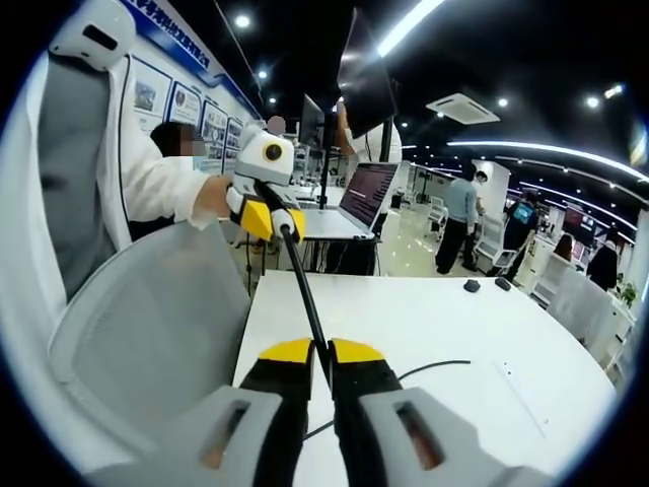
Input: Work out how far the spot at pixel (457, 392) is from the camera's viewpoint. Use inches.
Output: 11.1 inches, roughly.
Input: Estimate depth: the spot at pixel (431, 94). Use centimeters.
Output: Looks like 233.4 centimeters.
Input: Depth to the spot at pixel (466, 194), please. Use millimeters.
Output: 2125 millimeters or so.
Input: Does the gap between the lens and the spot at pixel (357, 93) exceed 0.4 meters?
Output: Yes.
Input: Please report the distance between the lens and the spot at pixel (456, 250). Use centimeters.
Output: Maybe 248.5 centimeters.
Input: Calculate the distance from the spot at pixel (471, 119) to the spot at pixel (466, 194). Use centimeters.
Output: Somewhere around 164.1 centimeters.
